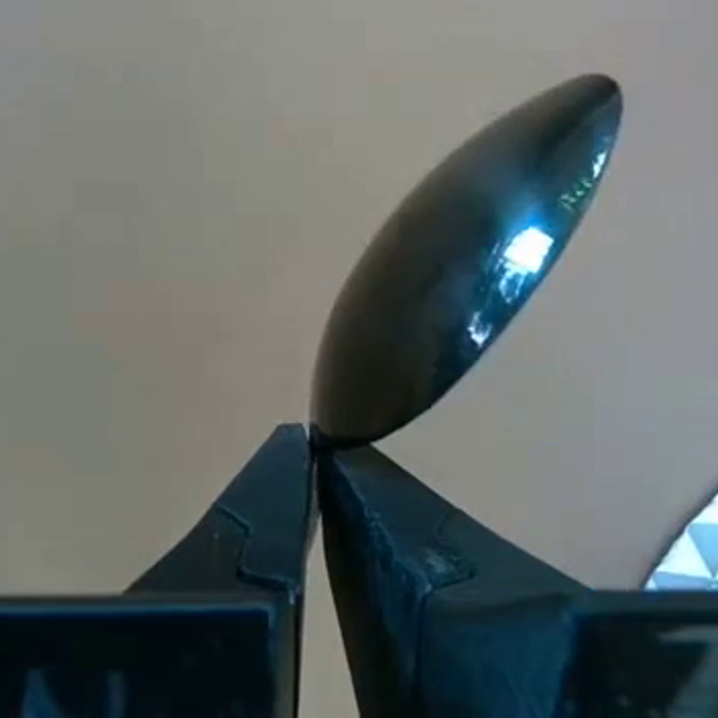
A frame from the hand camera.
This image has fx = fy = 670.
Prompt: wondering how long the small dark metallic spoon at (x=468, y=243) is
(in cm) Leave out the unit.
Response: 6.2

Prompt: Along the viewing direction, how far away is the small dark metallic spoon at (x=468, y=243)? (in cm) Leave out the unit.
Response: 8.3

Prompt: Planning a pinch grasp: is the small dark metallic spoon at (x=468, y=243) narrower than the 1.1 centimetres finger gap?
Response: No

